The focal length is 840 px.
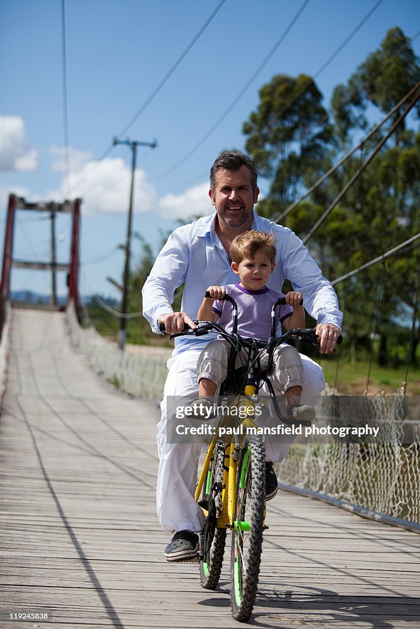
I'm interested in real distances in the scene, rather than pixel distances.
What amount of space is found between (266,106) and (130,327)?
12.6 meters

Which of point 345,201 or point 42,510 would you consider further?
point 345,201

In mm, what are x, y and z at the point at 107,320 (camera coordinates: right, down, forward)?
(-4914, 311, 40562)

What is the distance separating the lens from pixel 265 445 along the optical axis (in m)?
2.36

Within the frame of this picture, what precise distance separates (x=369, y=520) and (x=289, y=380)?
1991 millimetres

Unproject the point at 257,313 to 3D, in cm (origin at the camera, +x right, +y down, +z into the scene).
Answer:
(12, 0, 222)

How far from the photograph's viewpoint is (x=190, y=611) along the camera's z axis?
2.13 m

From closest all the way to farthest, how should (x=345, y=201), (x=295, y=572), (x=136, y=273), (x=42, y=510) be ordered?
(x=295, y=572) → (x=42, y=510) → (x=345, y=201) → (x=136, y=273)

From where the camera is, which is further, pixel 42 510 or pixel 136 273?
pixel 136 273

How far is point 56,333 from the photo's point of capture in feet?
76.2

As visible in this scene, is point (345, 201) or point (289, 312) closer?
point (289, 312)

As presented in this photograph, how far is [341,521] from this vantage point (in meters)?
3.78

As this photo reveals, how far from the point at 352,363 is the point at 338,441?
20653 millimetres

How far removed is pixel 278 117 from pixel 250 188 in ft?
83.3

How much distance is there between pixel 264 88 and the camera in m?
28.1

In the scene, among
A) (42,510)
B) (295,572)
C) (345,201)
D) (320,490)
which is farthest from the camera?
(345,201)

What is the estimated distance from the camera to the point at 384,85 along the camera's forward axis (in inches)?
931

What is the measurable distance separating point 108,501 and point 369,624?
221 centimetres

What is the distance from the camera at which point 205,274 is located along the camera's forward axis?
97.8 inches

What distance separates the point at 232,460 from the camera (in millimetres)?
2135

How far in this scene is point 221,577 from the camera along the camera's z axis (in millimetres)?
2619

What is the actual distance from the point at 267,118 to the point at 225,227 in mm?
25797

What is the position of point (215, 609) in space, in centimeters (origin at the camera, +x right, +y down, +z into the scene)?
(1, 76, 218)
